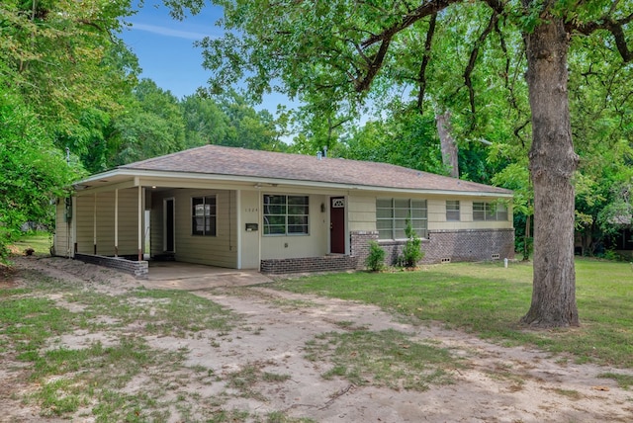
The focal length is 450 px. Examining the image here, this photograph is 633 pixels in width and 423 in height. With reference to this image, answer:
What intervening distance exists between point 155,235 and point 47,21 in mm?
7510

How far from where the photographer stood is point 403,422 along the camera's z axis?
10.8 feet

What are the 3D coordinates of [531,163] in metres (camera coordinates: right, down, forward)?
(3.19, -0.71, 6.74)

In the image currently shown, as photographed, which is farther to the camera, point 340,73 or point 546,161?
point 340,73

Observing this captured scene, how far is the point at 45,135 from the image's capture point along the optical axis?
437 inches

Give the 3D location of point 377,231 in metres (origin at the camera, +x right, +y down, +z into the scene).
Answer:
(1.97, 0.66, 14.69)

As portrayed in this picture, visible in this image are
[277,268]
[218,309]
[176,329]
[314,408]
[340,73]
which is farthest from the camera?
[277,268]

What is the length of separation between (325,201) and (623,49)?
866cm

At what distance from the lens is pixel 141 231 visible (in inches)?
429

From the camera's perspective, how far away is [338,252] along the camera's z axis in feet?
47.1

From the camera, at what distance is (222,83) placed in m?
8.93

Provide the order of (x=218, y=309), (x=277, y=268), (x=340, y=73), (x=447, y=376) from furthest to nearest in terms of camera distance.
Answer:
(x=277, y=268) → (x=340, y=73) → (x=218, y=309) → (x=447, y=376)

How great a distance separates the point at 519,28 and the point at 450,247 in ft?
37.6

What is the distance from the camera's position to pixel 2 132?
7754 mm

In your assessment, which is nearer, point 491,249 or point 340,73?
point 340,73

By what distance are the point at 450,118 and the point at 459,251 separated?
641 centimetres

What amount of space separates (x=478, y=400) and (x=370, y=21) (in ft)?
20.1

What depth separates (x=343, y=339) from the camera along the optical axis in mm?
5719

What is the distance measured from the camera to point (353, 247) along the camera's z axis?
1399 centimetres

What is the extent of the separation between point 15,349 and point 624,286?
12.2m

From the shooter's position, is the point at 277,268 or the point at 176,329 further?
the point at 277,268

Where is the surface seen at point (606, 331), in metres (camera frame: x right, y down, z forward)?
(3.96, 1.64, 6.19)

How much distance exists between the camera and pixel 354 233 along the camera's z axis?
1404 centimetres
